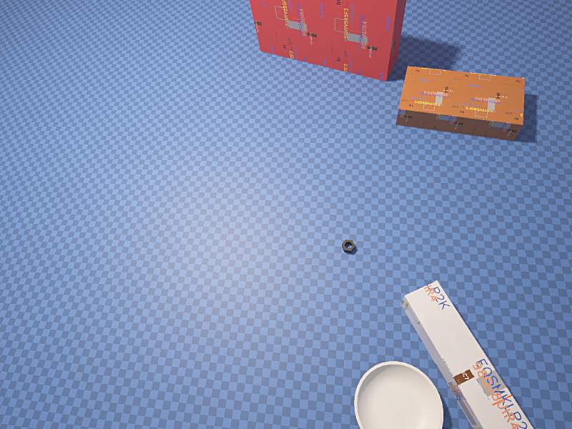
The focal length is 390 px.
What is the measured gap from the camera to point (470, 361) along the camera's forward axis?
1.398ft

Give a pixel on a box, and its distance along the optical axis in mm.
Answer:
(462,103), 587 mm

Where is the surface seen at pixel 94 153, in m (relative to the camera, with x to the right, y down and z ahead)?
(-0.339, -0.108, 0.687)

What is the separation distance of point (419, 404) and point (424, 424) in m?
0.020

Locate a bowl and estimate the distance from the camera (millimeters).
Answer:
(397, 399), 450 millimeters

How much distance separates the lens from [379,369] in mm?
456

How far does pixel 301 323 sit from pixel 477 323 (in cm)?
21.9

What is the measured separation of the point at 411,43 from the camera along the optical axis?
70.9 cm

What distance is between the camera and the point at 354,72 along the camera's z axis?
0.689m

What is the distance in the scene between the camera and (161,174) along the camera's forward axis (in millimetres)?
646

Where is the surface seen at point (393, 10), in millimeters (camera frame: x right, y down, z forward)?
(155, -294, 557)

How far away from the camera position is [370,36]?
61.2cm

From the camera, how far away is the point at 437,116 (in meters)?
0.588

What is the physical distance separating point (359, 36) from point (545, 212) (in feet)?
1.252

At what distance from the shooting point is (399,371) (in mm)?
457

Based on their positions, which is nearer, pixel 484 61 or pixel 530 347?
pixel 530 347

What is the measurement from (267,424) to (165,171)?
0.413 m

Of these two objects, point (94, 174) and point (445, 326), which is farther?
point (94, 174)
